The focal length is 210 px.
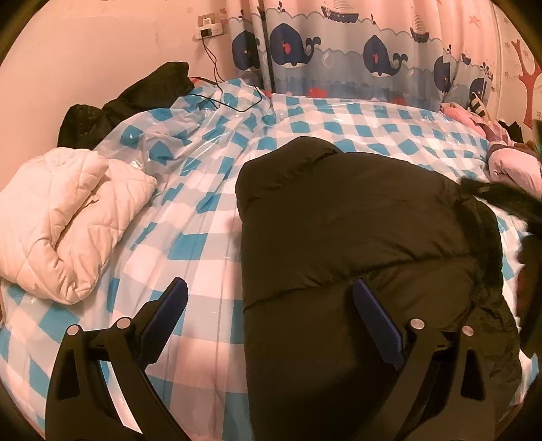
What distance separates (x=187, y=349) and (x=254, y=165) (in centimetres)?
22.3

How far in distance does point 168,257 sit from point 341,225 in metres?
0.248

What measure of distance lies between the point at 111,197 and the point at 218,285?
9.03 inches

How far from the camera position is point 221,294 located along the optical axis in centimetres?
24.2

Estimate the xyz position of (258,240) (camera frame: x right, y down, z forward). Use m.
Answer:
(-0.009, 0.017, 0.181)

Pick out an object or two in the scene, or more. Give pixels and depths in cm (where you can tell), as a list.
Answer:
- black puffy jacket (356, 244): 13.8 cm
- black garment (136, 98): 42.3 cm
- whale-print curtain (373, 58): 68.2 cm
- blue-and-white checked bed cover (210, 217): 35.5 cm
- folded white quilted jacket (68, 221)

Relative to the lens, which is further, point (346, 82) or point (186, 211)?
point (346, 82)

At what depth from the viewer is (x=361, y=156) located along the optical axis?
7.69 inches

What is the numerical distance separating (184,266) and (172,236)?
63mm

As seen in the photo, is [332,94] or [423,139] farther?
[332,94]

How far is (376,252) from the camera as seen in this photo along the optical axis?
130mm

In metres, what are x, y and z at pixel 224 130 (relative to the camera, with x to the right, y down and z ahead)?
(-0.117, -0.239, 0.507)

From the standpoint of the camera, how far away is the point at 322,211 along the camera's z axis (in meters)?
0.167

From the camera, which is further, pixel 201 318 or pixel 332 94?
pixel 332 94

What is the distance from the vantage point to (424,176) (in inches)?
6.67

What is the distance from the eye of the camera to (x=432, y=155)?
0.463m

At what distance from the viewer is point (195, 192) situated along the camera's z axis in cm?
39.3

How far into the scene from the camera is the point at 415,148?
0.486m
